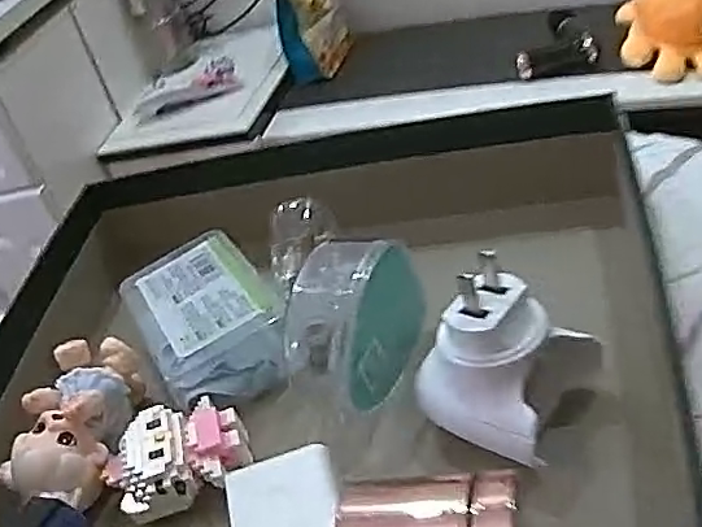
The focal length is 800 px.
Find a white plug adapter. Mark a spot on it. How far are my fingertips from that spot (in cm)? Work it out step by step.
Where the fingertips would meet: at (427, 503), depth ~ 12.9 cm
White plug adapter: at (488, 367), depth ~ 25.6 cm
Forward = object depth - fingertip depth = 25.6 - 12.9 = 12.7 cm
Right of the fingertips ~ 2.1 cm
Down from the fingertips ~ -0.9 cm
Total distance = sqrt(forward**2 + right**2 + down**2) = sqrt(12.7**2 + 2.1**2 + (-0.9)**2) = 12.9 cm
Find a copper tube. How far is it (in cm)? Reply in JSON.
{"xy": [430, 517], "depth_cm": 21.6}
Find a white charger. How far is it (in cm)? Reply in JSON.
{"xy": [283, 510], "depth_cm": 25.5}
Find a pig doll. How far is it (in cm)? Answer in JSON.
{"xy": [53, 426], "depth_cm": 29.1}
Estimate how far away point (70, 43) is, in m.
1.197
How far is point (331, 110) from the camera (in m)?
1.221
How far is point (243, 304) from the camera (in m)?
0.328
